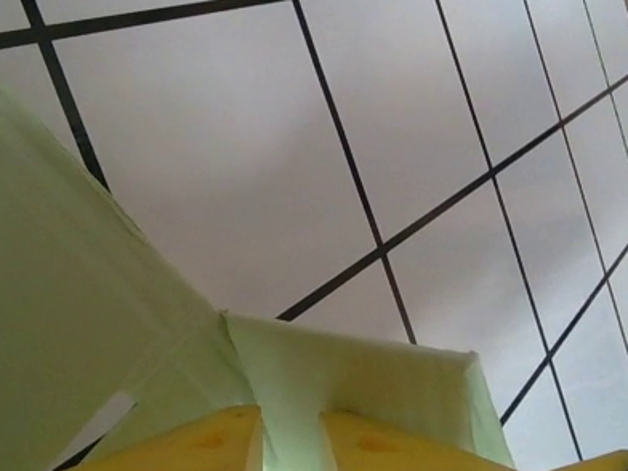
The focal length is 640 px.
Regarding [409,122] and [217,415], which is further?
[409,122]

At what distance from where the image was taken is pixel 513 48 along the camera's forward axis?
1.150ft

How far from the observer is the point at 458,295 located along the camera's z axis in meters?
0.279

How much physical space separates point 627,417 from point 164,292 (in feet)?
1.104

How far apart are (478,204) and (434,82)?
0.060 meters

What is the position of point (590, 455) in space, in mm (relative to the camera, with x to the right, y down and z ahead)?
(150, 119, 354)

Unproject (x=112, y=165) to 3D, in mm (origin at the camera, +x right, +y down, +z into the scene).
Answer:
(-54, -19, 166)

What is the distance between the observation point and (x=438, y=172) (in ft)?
0.917

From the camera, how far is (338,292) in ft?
0.734

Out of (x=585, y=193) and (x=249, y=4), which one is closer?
(x=249, y=4)

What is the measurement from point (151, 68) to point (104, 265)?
58 mm

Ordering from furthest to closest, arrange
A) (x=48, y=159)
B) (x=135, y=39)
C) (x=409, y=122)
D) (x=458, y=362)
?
1. (x=409, y=122)
2. (x=135, y=39)
3. (x=48, y=159)
4. (x=458, y=362)

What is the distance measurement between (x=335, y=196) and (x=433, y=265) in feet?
0.208

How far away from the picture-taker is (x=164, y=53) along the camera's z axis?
18.1 centimetres

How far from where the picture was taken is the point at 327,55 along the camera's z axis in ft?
0.769

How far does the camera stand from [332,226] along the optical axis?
22.6cm

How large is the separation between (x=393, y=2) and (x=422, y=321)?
13.6 cm

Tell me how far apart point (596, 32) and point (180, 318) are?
0.399 meters

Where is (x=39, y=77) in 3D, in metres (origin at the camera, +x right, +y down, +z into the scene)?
(-0.069, -0.039, 0.153)

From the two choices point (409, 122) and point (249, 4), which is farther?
point (409, 122)

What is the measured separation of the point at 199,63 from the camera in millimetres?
190

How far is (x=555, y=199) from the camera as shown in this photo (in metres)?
0.363

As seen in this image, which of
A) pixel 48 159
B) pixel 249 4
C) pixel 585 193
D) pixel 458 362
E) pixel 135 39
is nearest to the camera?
pixel 458 362
